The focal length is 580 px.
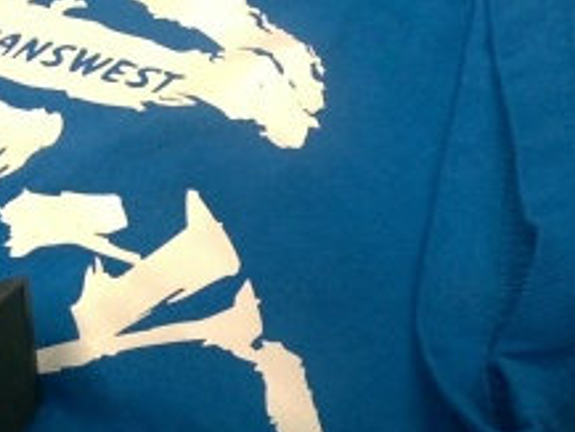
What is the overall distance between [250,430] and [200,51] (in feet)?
0.292

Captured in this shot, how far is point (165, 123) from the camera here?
12.1cm

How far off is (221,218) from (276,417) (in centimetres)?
3.9

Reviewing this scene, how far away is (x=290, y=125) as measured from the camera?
0.107 m

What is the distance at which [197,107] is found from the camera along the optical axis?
124 mm

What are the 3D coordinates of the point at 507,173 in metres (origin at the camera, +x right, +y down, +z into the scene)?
(0.037, -0.007, 0.100)

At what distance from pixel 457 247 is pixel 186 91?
6.7 cm

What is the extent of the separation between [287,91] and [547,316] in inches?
2.58

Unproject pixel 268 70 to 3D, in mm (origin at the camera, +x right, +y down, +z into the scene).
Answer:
(-4, -32, 130)

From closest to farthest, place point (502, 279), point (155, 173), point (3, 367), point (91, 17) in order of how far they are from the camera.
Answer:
point (3, 367)
point (502, 279)
point (155, 173)
point (91, 17)

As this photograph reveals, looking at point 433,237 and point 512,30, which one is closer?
point 433,237

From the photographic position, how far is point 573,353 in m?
0.085

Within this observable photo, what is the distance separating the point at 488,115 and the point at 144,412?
0.078 metres

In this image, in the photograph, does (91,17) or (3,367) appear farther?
(91,17)

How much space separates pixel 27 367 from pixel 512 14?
0.118m

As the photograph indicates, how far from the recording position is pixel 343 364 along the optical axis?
0.266 feet

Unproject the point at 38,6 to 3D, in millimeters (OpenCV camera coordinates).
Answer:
(-60, -50, 139)

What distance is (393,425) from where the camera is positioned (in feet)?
0.249

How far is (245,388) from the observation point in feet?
0.257

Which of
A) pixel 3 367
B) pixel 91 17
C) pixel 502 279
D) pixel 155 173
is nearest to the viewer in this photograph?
pixel 3 367

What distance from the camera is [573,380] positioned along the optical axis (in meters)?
0.083

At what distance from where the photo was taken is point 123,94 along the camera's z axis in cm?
12.5

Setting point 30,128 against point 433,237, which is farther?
point 30,128
